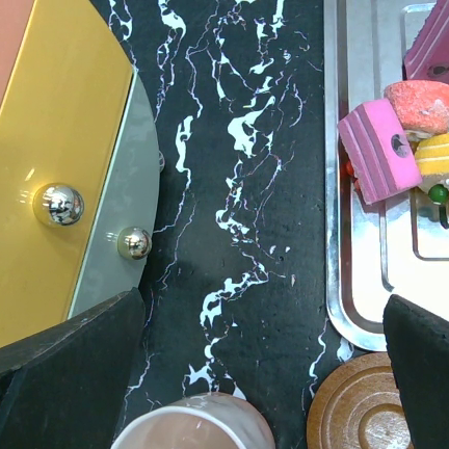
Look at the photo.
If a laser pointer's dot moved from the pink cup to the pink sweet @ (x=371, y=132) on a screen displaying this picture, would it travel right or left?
right
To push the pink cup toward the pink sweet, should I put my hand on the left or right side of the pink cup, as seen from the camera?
left
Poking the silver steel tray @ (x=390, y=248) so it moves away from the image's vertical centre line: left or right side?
left
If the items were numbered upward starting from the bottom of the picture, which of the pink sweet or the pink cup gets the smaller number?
the pink cup
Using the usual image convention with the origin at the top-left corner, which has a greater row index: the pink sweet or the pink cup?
the pink cup
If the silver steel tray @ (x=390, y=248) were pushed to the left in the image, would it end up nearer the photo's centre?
yes
